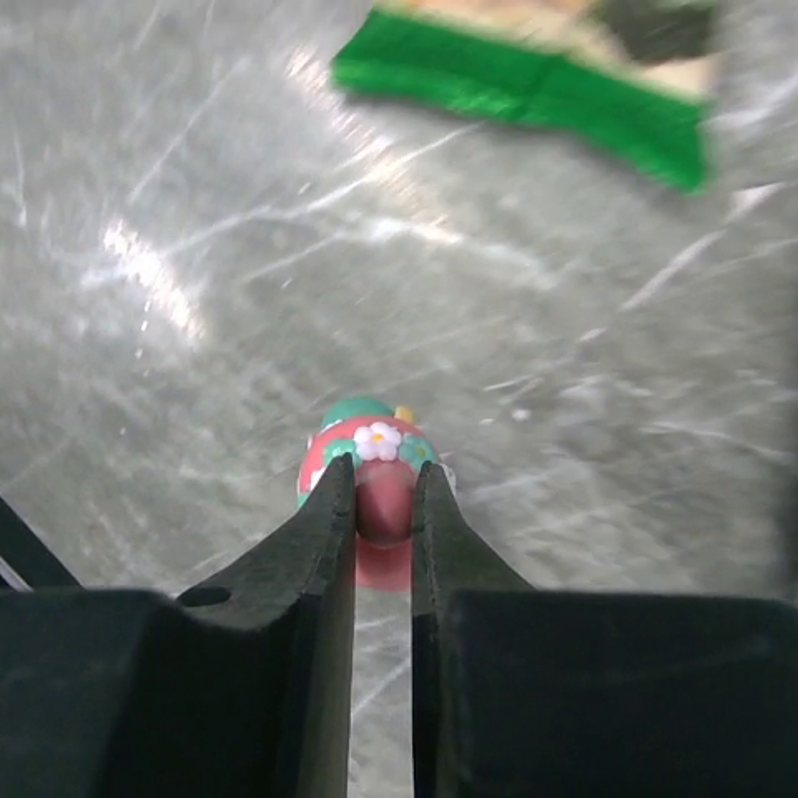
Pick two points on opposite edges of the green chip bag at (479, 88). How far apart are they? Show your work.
Actual size ≈ 16.6 cm
Edge pixels: (341, 85), (706, 95)
Apparent size = √((706 - 341)² + (95 - 85)²) = 365 px
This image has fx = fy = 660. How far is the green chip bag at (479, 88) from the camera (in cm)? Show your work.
Depth = focal length × actual size / apparent size = 660 × 16.6 / 365 = 30.0 cm
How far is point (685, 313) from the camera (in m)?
0.343
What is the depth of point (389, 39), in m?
0.292
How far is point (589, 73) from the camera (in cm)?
27.8
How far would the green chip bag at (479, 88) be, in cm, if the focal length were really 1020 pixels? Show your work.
Depth = focal length × actual size / apparent size = 1020 × 16.6 / 365 = 46.4 cm
